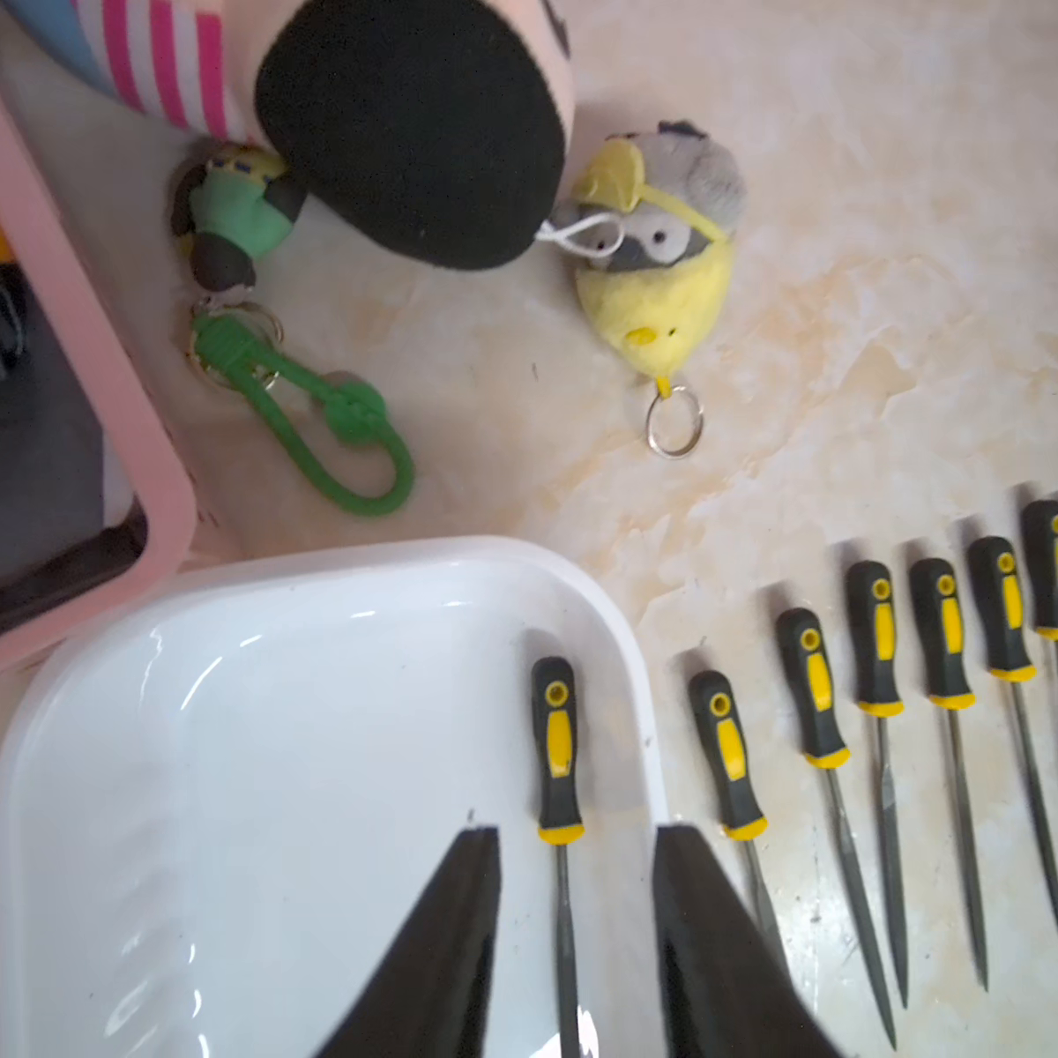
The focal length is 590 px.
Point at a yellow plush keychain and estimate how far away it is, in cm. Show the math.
Pixel: (649, 214)
Endpoints: (575, 270), (724, 298)
Size in the image = sqrt((724 - 575)^2 + (298 - 270)^2) = 152 px
Actual size ≈ 5.7 cm
Distance = focal length * actual size / size in the image = 590 * 5.7 / 152 = 22.1 cm
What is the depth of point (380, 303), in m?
0.237
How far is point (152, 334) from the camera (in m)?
0.216
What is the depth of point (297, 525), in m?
0.221
